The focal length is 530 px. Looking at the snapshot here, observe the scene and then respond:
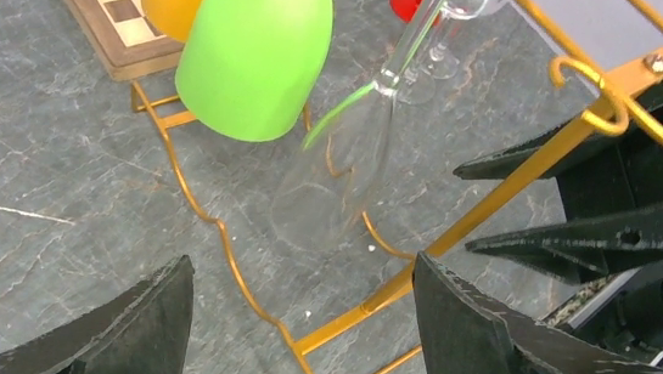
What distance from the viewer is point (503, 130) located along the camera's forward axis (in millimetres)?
677

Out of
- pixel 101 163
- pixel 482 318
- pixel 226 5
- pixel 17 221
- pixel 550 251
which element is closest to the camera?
pixel 482 318

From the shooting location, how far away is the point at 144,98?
52.3 cm

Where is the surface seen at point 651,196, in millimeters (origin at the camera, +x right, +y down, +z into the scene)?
(169, 5, 283)

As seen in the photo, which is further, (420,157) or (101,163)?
(420,157)

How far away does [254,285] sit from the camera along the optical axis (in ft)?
1.535

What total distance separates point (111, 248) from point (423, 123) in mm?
380

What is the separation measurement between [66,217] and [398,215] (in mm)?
320

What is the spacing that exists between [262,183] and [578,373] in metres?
0.466

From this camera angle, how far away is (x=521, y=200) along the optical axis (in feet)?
2.046

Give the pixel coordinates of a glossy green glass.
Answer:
[256,33]

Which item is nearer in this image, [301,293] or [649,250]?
[649,250]

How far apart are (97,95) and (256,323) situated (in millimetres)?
278

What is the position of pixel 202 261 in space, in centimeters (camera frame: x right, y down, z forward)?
(-11.5, 6.7, 46.5)

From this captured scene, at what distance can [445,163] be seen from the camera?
2.028ft

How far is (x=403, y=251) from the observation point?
0.536 meters

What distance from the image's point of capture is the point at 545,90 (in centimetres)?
74.8

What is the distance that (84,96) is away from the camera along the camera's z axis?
51.4 cm
